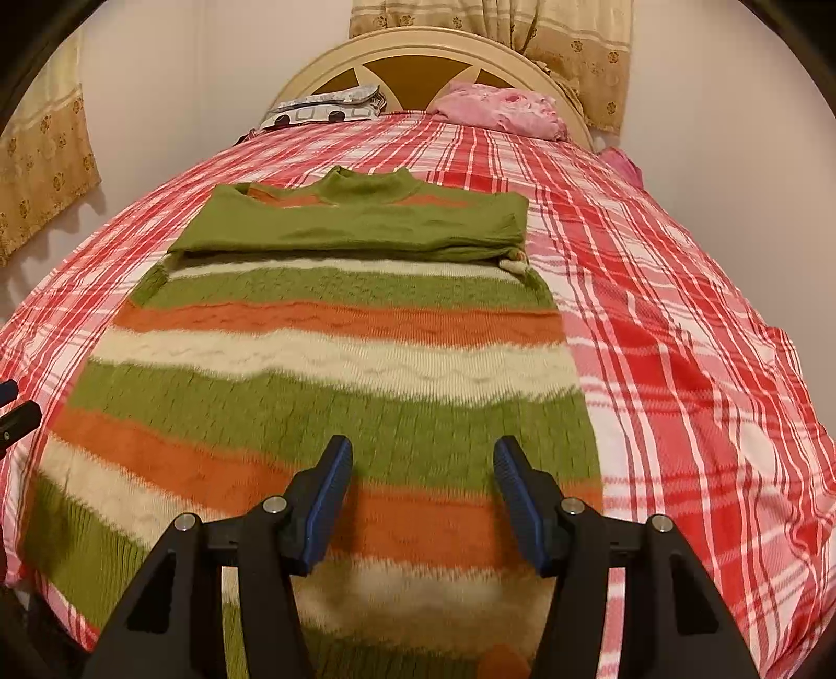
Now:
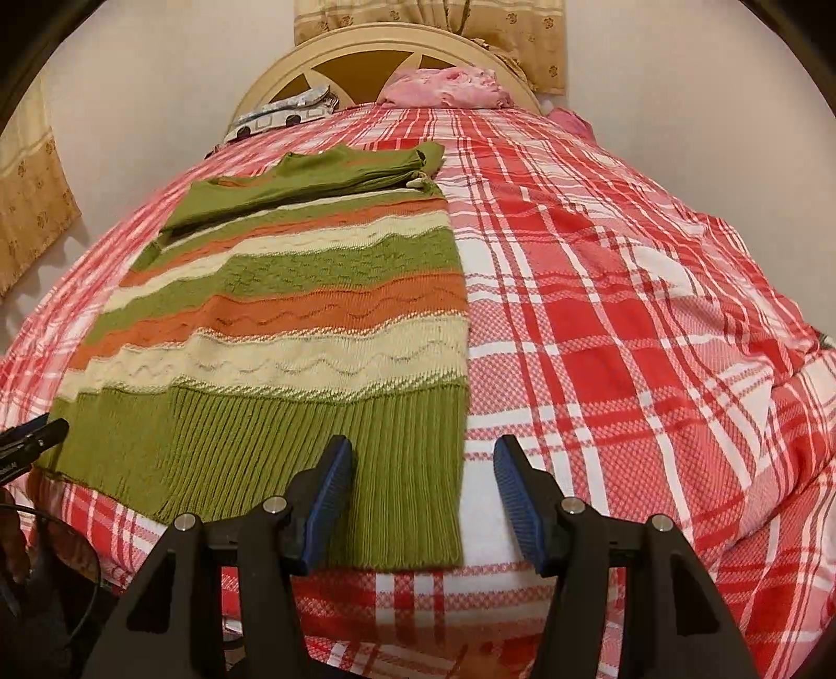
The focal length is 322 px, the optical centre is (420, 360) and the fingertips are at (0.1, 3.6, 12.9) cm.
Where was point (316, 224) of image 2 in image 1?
[392, 327]
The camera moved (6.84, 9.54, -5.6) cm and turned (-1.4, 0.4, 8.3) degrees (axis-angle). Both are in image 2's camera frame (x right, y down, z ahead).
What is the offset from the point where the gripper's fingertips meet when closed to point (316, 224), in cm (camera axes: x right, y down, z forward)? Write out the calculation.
Match in image 1: (392, 327)
Lens distortion: too large to triangulate
Depth by eye ≈ 25.2 cm
Right of the camera ≈ -9.1 cm
Down from the camera ≈ -11.8 cm
Offset = (right, down, depth) - fingertips = (-9.1, -11.8, 25.2) - (0.1, 3.6, 12.9) = (-9.2, -15.4, 12.3) cm
If I closed now, would that point be between the fingertips? no
